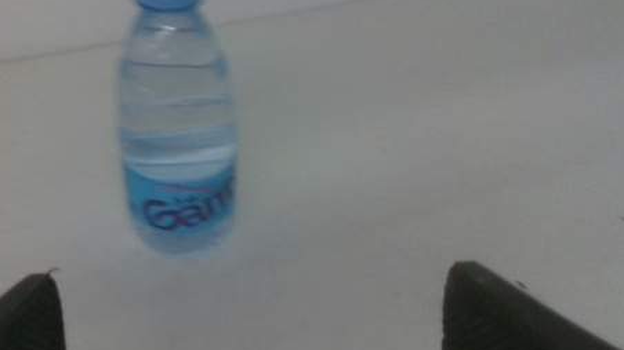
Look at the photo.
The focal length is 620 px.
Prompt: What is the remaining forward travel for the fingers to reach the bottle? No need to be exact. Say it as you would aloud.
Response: Seven inches.

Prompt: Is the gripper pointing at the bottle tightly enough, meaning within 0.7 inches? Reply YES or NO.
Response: NO.

